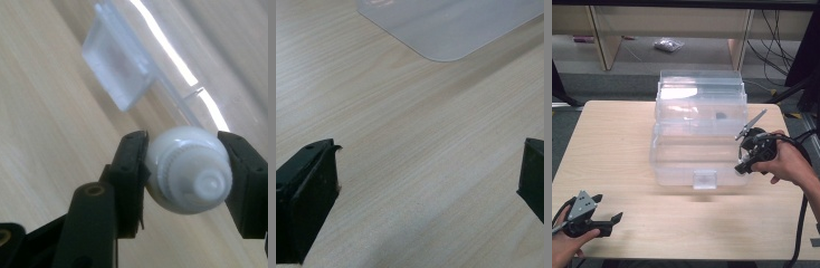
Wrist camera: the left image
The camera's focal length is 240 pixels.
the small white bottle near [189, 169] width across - 2.8 cm
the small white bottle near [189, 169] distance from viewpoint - 7.3 cm
